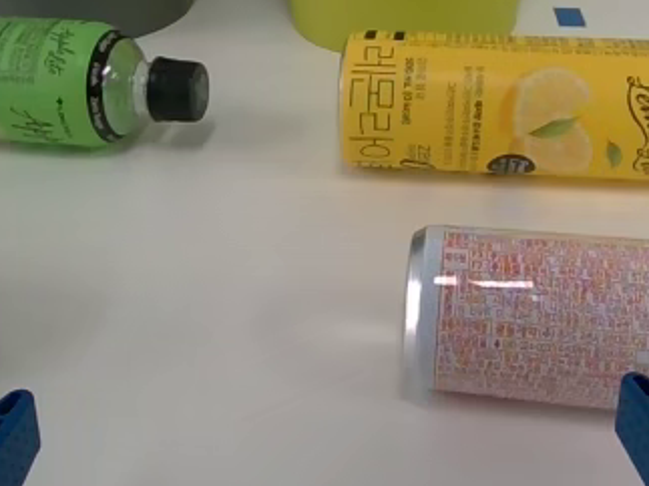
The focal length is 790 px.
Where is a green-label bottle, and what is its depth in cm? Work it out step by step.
Pixel: (75, 83)
Opposite edges: (24, 142), (30, 19)
Apparent span = sqrt((30 - 24)^2 + (142 - 19)^2) = 123 px
Physical span ≈ 6.1 cm
Depth = focal length * physical span / apparent span = 790 * 6.1 / 123 = 39.2 cm
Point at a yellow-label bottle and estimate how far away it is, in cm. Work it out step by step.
Pixel: (410, 101)
Opposite edges: (572, 175), (579, 39)
Apparent span = sqrt((579 - 572)^2 + (175 - 39)^2) = 136 px
Physical span ≈ 6.1 cm
Depth = focal length * physical span / apparent span = 790 * 6.1 / 136 = 35.4 cm
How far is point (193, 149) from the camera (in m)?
0.41
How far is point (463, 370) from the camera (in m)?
0.24
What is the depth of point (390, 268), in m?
0.32
